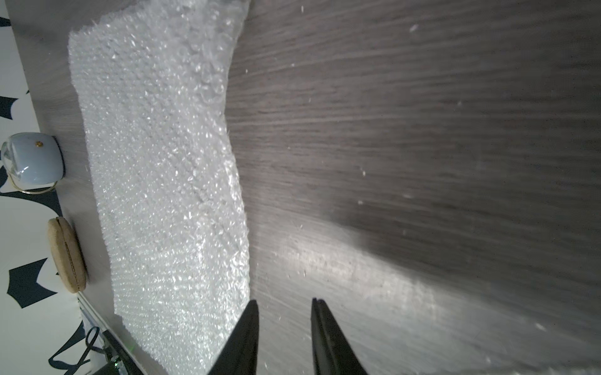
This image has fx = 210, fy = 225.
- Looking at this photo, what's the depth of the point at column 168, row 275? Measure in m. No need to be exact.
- I'd estimate 0.24 m.
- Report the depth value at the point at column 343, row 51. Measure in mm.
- Its depth is about 99 mm.
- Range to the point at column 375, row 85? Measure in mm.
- 94 mm.
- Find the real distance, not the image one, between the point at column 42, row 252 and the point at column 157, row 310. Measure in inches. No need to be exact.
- It comes to 20 in.
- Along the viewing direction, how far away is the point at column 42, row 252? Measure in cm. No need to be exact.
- Close to 51 cm.
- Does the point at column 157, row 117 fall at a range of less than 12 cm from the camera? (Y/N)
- N.
